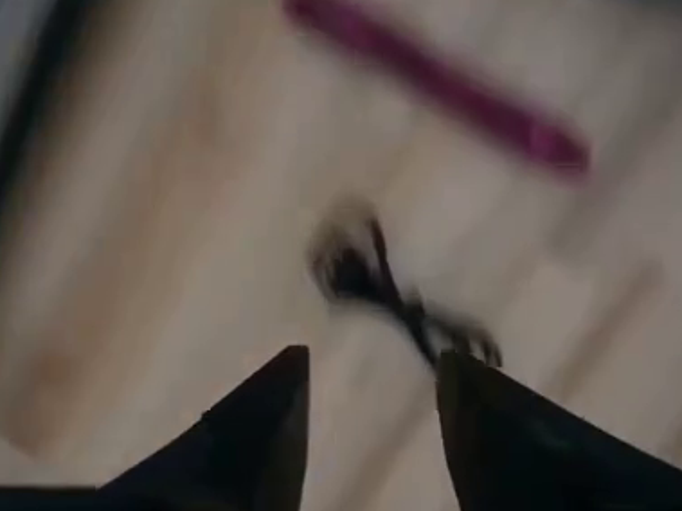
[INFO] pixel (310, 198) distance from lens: 30.3 centimetres
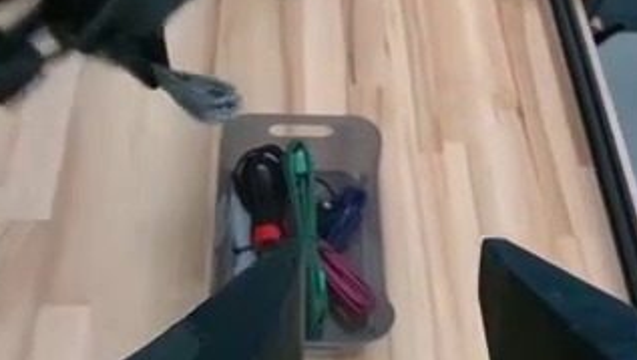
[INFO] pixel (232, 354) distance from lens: 6.7 centimetres
